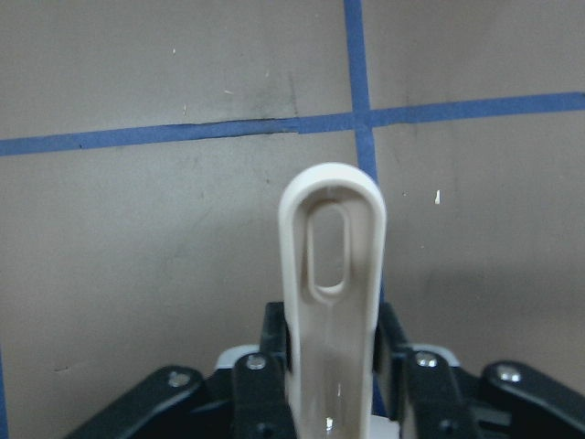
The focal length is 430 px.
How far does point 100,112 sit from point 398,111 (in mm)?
177

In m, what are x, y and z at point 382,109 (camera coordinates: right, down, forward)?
(0.047, -0.063, 0.245)

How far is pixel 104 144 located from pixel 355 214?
7.34 inches

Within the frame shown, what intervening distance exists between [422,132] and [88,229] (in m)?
0.207

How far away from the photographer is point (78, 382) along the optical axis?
262mm

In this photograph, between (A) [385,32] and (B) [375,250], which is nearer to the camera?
(B) [375,250]

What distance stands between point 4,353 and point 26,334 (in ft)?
0.064

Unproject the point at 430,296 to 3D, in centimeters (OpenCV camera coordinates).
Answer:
(7.6, 4.5, 24.6)

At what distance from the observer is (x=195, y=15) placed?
25.1 centimetres

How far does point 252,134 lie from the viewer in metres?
0.250

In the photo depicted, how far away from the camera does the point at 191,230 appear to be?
0.255 m

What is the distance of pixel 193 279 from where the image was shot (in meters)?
0.256

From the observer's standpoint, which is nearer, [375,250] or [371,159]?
[375,250]

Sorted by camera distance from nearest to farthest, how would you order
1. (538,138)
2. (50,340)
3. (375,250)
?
(375,250)
(538,138)
(50,340)

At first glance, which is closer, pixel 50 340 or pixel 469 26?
pixel 469 26

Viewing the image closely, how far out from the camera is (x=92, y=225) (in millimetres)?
259

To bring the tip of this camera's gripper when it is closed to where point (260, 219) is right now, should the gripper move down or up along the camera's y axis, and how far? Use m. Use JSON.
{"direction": "up", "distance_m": 0.038}

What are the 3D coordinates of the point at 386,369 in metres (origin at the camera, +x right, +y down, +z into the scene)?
(0.026, 0.046, 0.130)

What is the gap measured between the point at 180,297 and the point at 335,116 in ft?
0.463

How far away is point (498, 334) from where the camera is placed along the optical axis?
0.800ft

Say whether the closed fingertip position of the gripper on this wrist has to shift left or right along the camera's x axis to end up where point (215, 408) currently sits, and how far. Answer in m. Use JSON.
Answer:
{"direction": "left", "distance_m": 0.031}

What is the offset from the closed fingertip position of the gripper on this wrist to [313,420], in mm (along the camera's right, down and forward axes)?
(-6, 43, 14)

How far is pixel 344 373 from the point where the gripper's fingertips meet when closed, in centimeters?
2.1

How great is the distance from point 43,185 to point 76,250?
0.045 m

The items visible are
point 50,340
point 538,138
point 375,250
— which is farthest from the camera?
point 50,340

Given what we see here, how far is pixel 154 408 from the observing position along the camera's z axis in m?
0.092

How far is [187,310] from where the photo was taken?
25.6 centimetres
